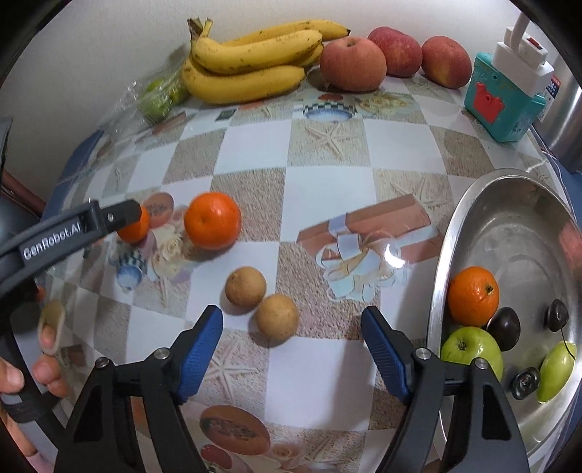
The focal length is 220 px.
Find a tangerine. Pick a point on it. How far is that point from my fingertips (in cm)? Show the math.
Where the fingertips would meet: pixel (291, 311), depth: about 12.9 cm
Tangerine: pixel (213, 215), depth: about 13.2 cm
Forward = object depth - fingertip depth = 13.2 - 12.9 = 0.3 cm
Right of the fingertips: about -4.9 cm
Down from the fingertips: about -5.8 cm
Straight-line distance = sqrt(forward^2 + right^2 + down^2) = sqrt(0.3^2 + (-4.9)^2 + (-5.8)^2) = 7.6 cm
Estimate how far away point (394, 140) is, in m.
0.161
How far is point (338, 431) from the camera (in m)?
0.104
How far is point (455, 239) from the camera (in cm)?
9.8
